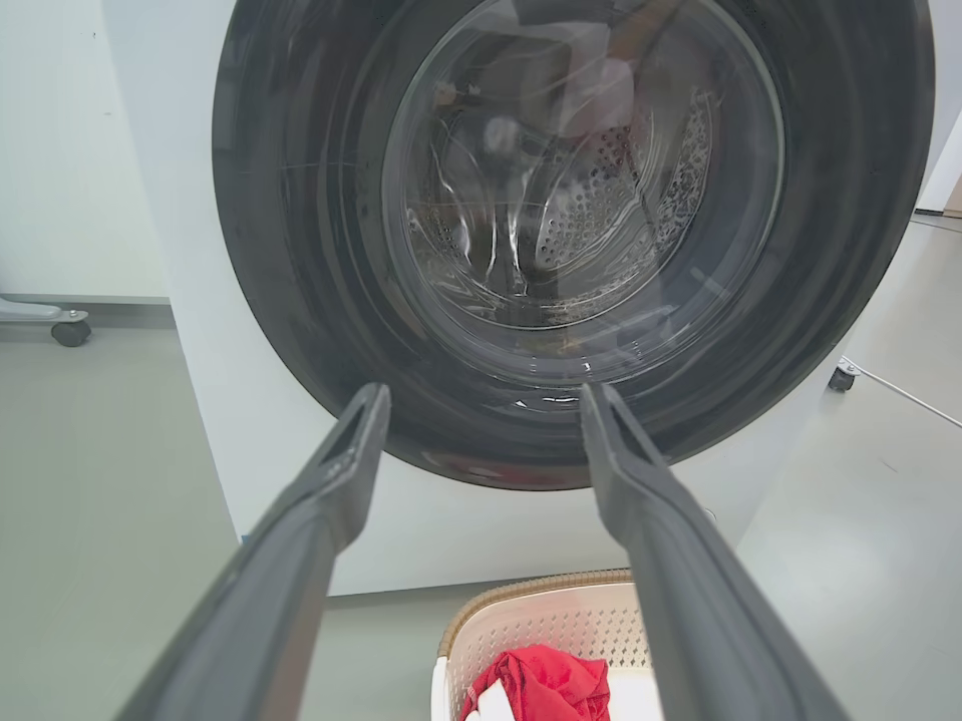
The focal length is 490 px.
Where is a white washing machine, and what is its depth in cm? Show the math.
Location: (509, 199)
Opposite edges: (172, 296), (868, 296)
Span in the image = 868 - 172 = 696 px
Real span ≈ 55.4 cm
Depth = focal length · real span / span in the image = 490 · 55.4 / 696 = 39.0 cm
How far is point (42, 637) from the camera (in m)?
0.501
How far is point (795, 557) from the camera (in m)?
0.740
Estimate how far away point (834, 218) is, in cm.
36.6
